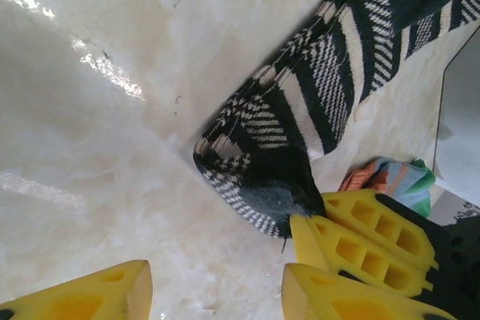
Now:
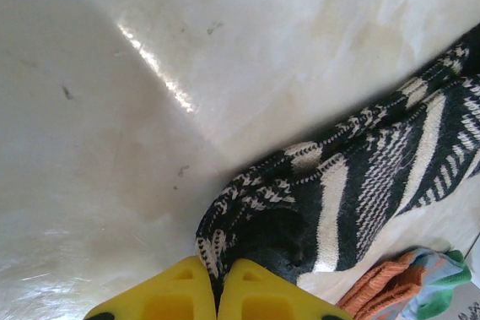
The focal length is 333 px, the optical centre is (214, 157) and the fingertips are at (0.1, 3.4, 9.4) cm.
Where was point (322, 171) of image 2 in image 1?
[278, 81]
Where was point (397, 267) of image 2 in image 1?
[363, 173]
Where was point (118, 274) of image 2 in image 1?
[152, 185]
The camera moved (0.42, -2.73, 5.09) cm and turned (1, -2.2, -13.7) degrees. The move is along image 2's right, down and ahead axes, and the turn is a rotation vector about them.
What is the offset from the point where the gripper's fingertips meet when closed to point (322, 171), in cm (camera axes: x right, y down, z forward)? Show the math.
Match in image 1: (278, 81)
Lens distortion: small
Without the rotation = (278, 81) rotated by (-1, 2.2, 13.7) degrees = (307, 105)
Parallax in y = 105 - 171 = -66 px
Pixels from centre = 105 - 157 = -52 px
Depth = (focal length * move down - pixels from centre * move ahead) / parallax = (333 * (-2.73) - (-52) * 5.09) / (-66) = (-909.09 - (-264.68)) / (-66) = -644.41 / (-66) = 9.8 cm
Right of the camera = (x - centre x) * depth / focal length = (322 - 214) * 9.8 / 333 = 3.2 cm
Down from the camera = (y - centre y) * depth / focal length = (171 - 157) * 9.8 / 333 = 0.4 cm
From the fingertips = (right, down, depth) - fingertips = (3.2, 0.4, 9.8) - (0.1, 3.4, 9.4) = (3.1, -3.0, 0.4) cm
Between the fingers? no
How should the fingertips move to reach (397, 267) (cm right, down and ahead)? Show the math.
Match in image 1: (363, 173)
Lens distortion: small
Without the rotation = (363, 173) rotated by (-1, 2.2, 13.7) degrees = (370, 216)
Parallax in y = 216 - 267 = -51 px
Pixels from centre = 216 - 157 = 59 px
Depth = (focal length * move down - pixels from centre * move ahead) / parallax = (333 * (-2.73) - 59 * 5.09) / (-51) = (-909.09 - 300.31) / (-51) = -1209.4 / (-51) = 23.7 cm
Right of the camera ≈ 13.2 cm
Down from the camera ≈ 7.9 cm
From the fingertips = (right, down, depth) - fingertips = (13.2, 7.9, 23.7) - (0.1, 3.4, 9.4) = (13.1, 4.5, 14.3) cm
Between the fingers? no
